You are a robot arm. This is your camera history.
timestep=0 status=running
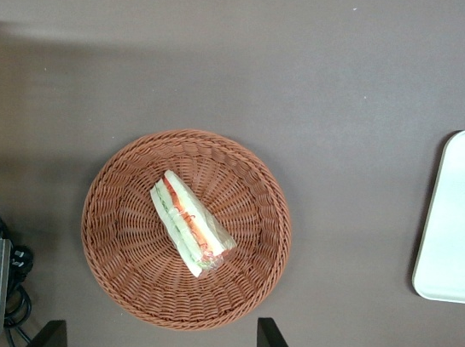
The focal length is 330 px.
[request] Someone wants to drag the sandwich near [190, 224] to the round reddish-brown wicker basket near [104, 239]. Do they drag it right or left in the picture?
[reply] left
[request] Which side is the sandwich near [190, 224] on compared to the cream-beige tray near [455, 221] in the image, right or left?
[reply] left
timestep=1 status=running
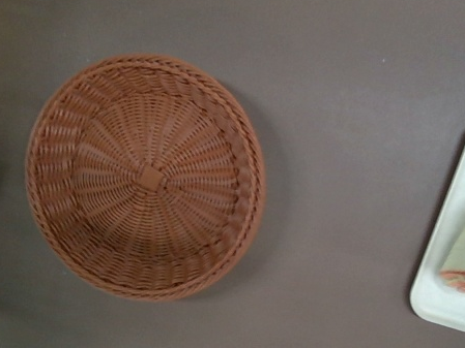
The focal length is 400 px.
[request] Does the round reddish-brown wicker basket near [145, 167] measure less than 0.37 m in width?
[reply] yes
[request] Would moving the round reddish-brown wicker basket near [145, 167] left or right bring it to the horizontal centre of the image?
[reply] right
